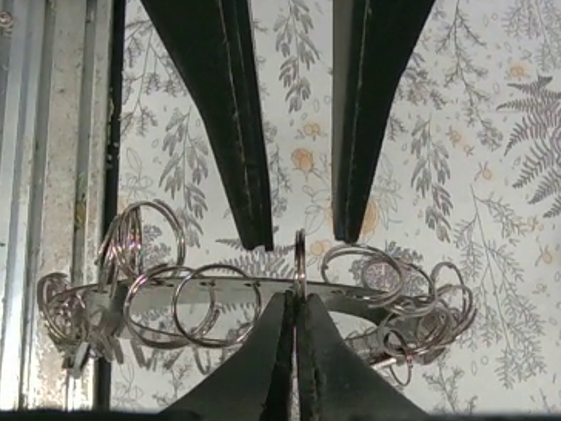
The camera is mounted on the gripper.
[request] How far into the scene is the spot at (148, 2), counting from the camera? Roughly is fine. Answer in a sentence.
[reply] The estimated depth of the spot at (148, 2) from the camera is 0.10 m.
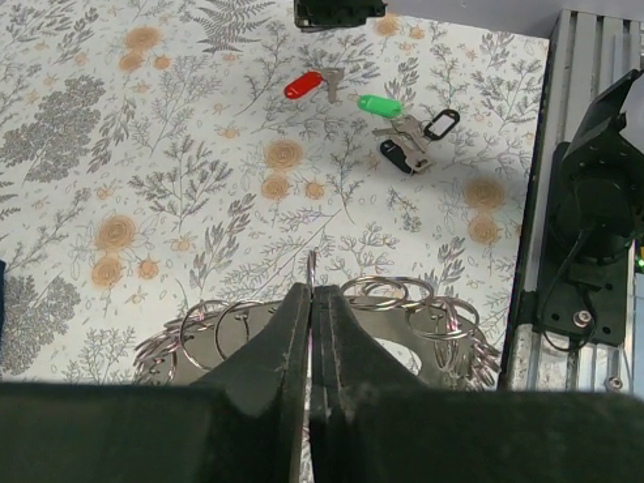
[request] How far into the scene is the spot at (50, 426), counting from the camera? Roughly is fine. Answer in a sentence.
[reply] The estimated depth of the spot at (50, 426) from the camera is 0.03 m.
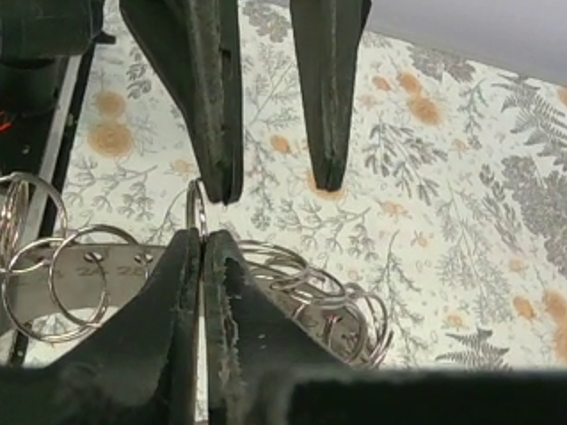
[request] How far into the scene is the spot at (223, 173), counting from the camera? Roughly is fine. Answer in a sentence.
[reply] The estimated depth of the spot at (223, 173) from the camera is 0.14 m.
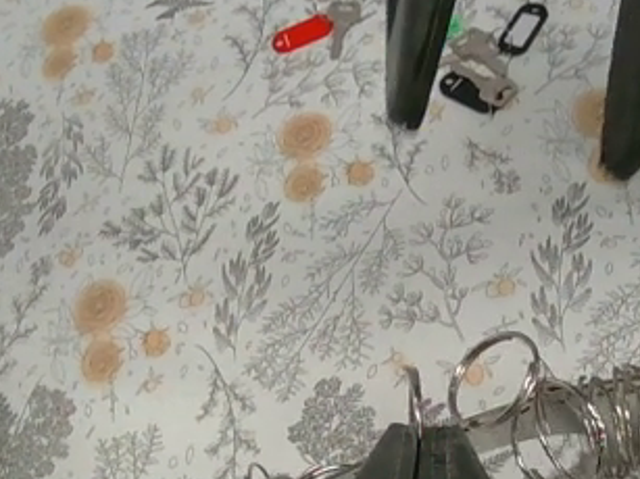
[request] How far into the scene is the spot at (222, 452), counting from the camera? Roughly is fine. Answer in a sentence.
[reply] The estimated depth of the spot at (222, 452) from the camera is 0.48 m.
